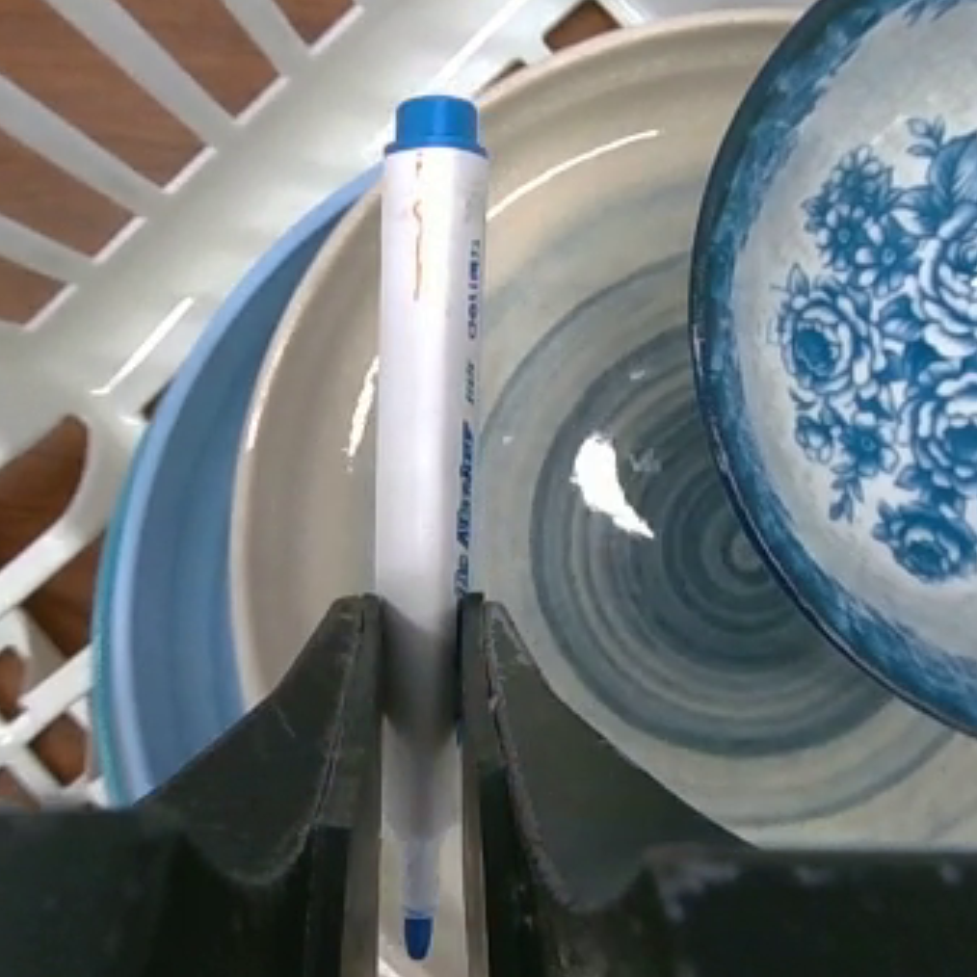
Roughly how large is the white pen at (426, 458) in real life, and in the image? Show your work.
Physical size: about 11.0 cm
Endpoints: (414, 958), (436, 97)
Size in pixels = sqrt((436 - 414)^2 + (958 - 97)^2) = 861 px
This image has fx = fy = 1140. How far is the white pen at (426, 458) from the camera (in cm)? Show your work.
Distance = focal length * physical size / size in pixels = 1140 * 11.0 / 861 = 14.6 cm
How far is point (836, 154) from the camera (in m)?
0.179
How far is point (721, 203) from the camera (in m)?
0.150
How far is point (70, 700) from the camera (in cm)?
28.5
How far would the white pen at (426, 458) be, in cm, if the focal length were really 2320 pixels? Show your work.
Distance = focal length * physical size / size in pixels = 2320 * 11.0 / 861 = 29.6 cm
